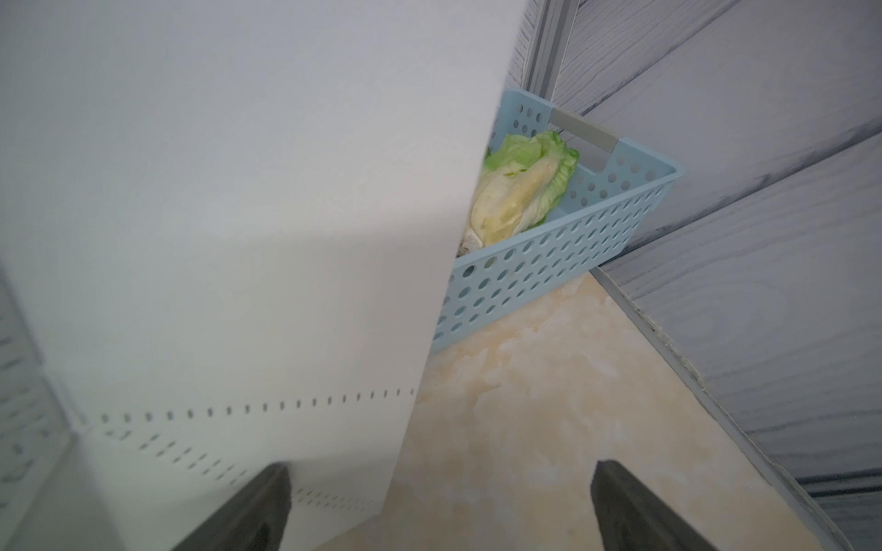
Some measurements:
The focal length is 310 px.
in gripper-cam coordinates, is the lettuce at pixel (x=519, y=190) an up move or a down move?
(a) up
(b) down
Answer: a
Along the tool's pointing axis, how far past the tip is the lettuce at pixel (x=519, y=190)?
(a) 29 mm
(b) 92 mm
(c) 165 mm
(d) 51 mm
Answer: c
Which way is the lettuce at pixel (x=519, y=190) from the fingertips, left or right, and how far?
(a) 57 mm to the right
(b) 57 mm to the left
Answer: a
